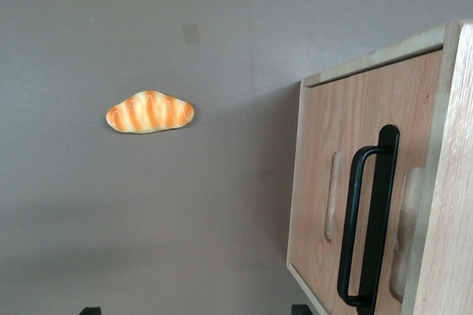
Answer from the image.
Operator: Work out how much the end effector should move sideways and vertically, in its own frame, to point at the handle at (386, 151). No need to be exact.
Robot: 17 cm to the right, then 7 cm up
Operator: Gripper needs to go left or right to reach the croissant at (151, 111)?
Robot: left
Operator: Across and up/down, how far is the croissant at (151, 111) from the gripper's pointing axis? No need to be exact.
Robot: 9 cm to the left, then 12 cm up
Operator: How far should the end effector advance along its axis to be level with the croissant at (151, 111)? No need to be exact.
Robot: about 35 cm
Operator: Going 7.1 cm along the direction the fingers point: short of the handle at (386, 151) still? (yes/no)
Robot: yes
